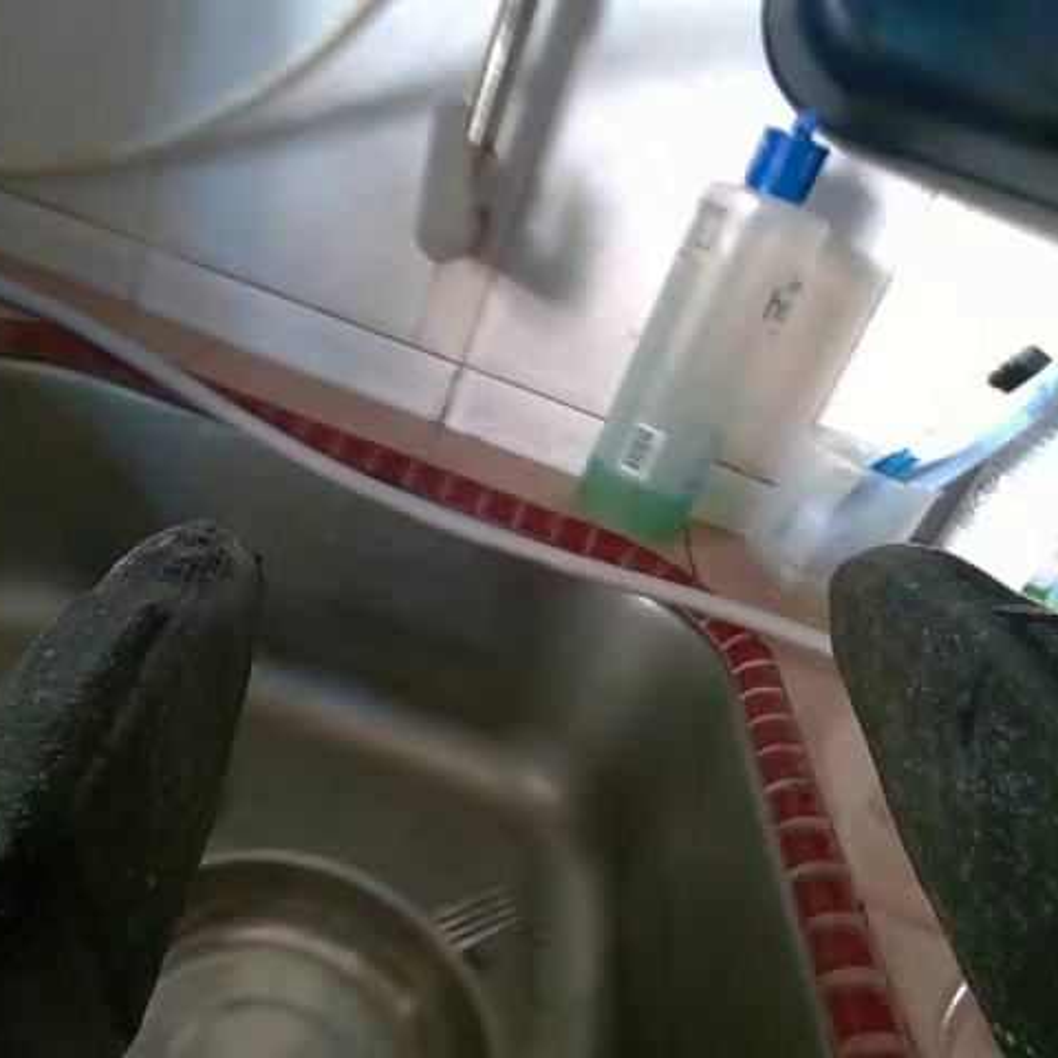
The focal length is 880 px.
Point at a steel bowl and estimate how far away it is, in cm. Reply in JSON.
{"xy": [320, 970], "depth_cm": 36.5}
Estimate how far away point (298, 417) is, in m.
0.462
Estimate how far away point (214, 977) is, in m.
0.353
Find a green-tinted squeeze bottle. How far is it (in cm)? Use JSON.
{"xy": [695, 364], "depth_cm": 42.7}
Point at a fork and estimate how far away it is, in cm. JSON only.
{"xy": [463, 913], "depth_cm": 40.7}
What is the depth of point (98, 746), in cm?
6.2
